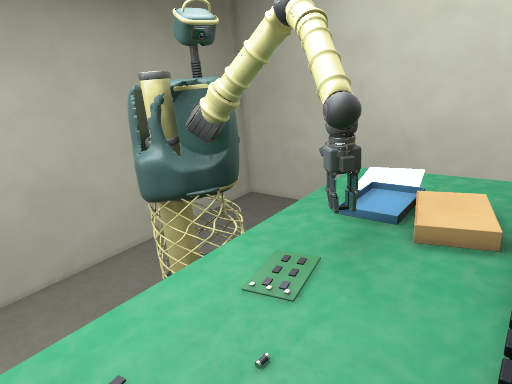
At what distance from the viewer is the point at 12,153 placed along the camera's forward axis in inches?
80.55

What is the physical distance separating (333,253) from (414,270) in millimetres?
183

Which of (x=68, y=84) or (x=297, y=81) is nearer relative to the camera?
(x=68, y=84)

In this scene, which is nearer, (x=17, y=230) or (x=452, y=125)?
(x=17, y=230)

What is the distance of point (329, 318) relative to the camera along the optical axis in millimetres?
635

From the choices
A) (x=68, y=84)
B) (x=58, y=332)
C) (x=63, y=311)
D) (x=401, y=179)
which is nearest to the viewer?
(x=401, y=179)

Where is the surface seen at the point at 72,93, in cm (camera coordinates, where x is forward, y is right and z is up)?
(225.6, -118.1, 63.4)

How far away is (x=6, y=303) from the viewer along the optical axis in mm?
2126

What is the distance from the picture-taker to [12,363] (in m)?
1.660

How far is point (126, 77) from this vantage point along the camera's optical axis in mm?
2525

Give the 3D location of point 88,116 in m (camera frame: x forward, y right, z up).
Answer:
(2.354, -1.125, 0.507)

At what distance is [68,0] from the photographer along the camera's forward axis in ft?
7.105

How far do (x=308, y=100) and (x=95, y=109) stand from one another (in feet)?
5.553

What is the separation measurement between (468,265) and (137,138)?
4.078 feet

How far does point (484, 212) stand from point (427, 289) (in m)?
0.338

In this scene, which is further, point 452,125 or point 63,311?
point 452,125

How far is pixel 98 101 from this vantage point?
2.392m

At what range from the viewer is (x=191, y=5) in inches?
113.19

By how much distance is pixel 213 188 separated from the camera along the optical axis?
4.984 ft

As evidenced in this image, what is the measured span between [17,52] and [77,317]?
1539mm

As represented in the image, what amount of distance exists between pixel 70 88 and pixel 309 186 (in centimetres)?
208.4

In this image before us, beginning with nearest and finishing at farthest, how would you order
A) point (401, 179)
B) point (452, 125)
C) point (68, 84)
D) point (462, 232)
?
point (462, 232)
point (401, 179)
point (68, 84)
point (452, 125)

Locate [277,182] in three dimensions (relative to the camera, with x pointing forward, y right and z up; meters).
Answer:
(3.532, 0.217, 0.096)
